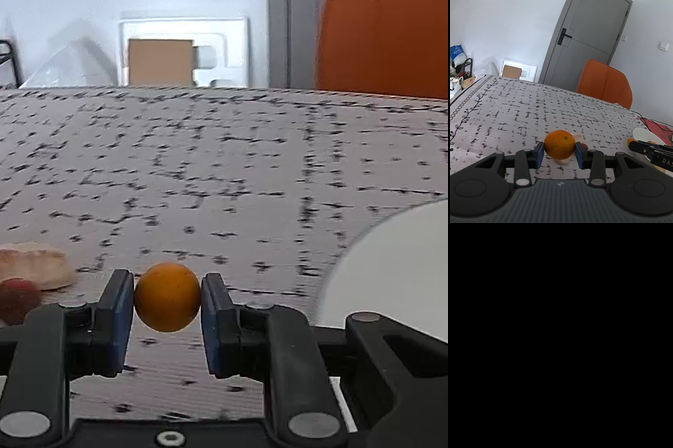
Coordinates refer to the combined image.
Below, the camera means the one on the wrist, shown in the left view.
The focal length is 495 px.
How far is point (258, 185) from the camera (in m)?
0.325
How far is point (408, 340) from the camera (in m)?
0.077
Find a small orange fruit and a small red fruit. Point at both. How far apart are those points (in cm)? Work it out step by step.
Small orange fruit: at (167, 297), depth ≈ 12.5 cm
Small red fruit: at (16, 299), depth ≈ 22.7 cm
Gap across the image ≈ 8.1 cm
Depth gap = 22.7 − 12.5 = 10.2 cm
Total distance = √(gap across the image² + depth gap²) = √(8.1² + 10.2²) = 13.0 cm
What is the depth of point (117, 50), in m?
1.773
